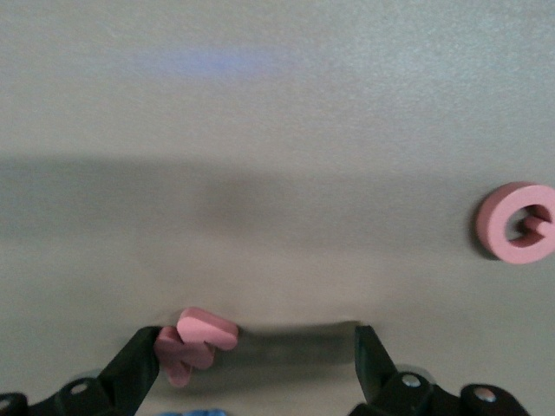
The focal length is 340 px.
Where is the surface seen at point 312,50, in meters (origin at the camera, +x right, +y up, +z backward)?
(0.012, 0.057, -0.120)

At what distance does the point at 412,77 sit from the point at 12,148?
0.499 ft

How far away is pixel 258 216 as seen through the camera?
0.442ft

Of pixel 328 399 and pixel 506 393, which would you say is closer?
pixel 506 393

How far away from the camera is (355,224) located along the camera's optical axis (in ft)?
0.448

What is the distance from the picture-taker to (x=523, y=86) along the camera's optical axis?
4.94 inches

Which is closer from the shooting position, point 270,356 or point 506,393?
point 506,393

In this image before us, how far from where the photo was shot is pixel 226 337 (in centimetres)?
13.8

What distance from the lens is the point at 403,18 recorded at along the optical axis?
0.388ft

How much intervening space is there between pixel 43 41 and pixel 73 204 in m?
0.059

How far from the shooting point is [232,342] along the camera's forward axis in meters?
0.139

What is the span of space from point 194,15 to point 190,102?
3.0cm

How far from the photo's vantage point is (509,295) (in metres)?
0.147

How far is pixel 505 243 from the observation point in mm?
133

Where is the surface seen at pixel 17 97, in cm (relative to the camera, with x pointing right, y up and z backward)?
(-9.5, 4.1, -12.1)

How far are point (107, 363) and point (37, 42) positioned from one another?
5.19 inches

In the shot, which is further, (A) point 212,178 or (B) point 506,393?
(A) point 212,178

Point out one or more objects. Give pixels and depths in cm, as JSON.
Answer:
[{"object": "small pink letter", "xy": [193, 344], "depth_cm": 13.8}]
